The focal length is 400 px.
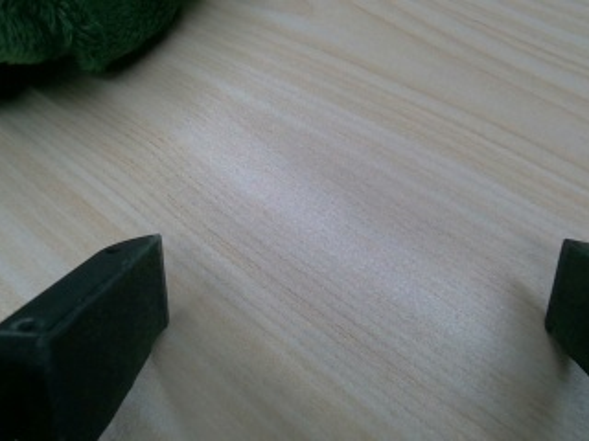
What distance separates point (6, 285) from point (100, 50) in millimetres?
74

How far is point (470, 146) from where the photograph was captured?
0.392 ft

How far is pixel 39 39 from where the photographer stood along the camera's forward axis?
118mm

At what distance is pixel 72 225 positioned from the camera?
113mm

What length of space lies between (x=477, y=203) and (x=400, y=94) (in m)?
0.045

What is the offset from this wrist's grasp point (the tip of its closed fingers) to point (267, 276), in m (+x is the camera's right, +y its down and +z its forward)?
(-0.022, 0.008, -0.008)

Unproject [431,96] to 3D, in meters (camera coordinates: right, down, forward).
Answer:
(0.045, -0.041, 0.129)

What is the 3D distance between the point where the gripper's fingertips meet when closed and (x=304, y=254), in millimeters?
14

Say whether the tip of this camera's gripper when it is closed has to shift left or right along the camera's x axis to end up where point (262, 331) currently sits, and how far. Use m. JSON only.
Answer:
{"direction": "left", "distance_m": 0.023}

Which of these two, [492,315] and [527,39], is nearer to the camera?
[492,315]

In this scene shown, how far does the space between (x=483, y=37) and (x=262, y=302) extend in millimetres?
123

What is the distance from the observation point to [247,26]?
14.9cm

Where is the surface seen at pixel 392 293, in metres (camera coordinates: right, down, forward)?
(0.025, 0.018, 0.100)

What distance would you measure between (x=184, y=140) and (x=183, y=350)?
0.063 metres

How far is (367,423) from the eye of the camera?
3.40 inches

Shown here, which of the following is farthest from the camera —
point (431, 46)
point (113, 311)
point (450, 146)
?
point (431, 46)

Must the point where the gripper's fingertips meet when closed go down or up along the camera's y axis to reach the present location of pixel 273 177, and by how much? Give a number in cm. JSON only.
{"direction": "up", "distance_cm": 1.9}

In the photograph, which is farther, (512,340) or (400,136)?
(400,136)

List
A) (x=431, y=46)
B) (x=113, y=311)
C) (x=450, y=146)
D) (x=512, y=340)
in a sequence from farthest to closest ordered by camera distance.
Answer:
(x=431, y=46) > (x=450, y=146) > (x=512, y=340) > (x=113, y=311)

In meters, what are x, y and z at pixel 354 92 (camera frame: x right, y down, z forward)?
(0.020, -0.042, 0.131)

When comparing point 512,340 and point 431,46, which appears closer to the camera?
point 512,340

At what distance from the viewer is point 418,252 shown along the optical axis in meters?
0.104

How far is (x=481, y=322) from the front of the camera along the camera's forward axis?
3.74 inches

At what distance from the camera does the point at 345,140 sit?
122 mm

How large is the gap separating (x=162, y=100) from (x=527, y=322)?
12.5 cm

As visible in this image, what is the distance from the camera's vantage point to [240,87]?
134 millimetres

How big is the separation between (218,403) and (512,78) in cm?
13.5
